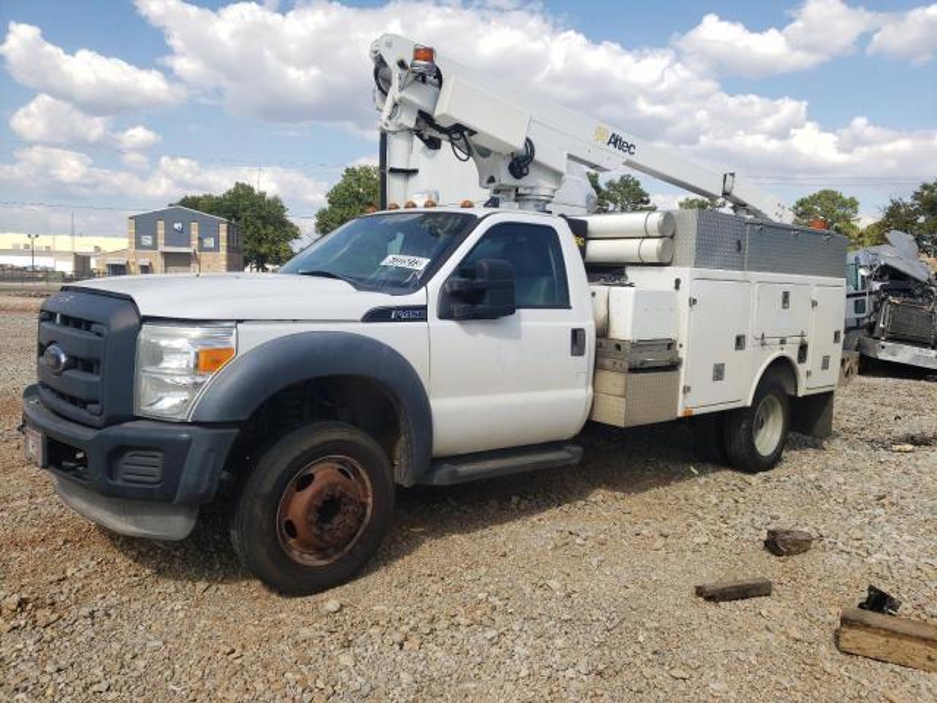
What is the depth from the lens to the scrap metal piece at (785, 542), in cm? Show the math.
Opposite edges: (763, 541), (812, 544)
Real size parallel to the image plane ≈ 29.8 cm
Size in pixels = √((812 - 763)² + (544 - 541)²) = 49 px
Focal length ≈ 780 px
Depth = focal length × real size / size in pixels = 780 × 29.8 / 49 = 474.4 cm
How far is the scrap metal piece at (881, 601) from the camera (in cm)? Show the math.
Opposite edges: (865, 596), (897, 612)
Real size parallel to the image plane ≈ 17.9 cm
Size in pixels = √((897 - 865)² + (612 - 596)²) = 36 px
Depth = focal length × real size / size in pixels = 780 × 17.9 / 36 = 387.8 cm
